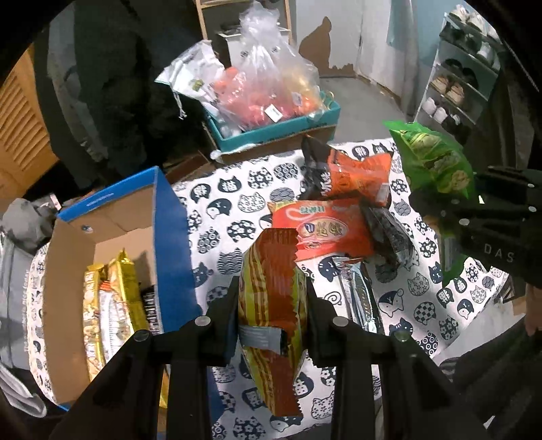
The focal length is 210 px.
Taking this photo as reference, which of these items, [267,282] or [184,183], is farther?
[184,183]

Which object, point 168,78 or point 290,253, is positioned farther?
point 168,78

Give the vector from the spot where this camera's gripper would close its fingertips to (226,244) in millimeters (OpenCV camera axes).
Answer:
(-59, -12, 147)

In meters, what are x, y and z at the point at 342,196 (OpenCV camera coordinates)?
(0.105, -0.046, 0.286)

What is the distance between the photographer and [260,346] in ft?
0.257

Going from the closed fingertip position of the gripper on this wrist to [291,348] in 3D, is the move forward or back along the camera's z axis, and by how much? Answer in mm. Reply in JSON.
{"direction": "back", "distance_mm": 54}

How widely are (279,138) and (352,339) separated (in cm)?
49.4

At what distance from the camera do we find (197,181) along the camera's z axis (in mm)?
329

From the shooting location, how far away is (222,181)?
331 mm

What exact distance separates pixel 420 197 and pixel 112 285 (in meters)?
0.343

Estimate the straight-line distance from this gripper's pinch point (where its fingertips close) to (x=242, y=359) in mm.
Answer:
142

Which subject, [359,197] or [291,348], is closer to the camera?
[291,348]

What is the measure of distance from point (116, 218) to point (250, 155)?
1.124ft

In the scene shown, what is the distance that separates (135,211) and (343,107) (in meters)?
1.334

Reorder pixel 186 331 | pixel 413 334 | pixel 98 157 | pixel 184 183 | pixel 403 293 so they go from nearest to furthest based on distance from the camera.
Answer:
pixel 186 331 < pixel 413 334 < pixel 403 293 < pixel 184 183 < pixel 98 157

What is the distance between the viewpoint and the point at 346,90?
4.129ft

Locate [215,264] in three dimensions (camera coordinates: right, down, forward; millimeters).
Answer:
(-71, 48, 267)

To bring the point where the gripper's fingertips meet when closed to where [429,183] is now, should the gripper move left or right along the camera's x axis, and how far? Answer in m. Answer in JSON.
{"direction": "right", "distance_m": 0.123}

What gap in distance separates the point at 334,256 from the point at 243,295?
22.1 cm

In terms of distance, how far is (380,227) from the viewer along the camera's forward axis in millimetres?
251

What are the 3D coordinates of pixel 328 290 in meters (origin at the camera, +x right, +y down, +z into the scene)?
(0.078, 0.084, 0.260)

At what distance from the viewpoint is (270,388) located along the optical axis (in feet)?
0.240

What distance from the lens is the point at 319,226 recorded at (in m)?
0.270

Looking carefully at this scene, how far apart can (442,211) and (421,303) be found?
200 mm

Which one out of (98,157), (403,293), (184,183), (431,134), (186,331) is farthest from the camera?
(98,157)

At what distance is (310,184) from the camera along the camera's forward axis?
304 millimetres

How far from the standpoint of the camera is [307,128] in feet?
1.617
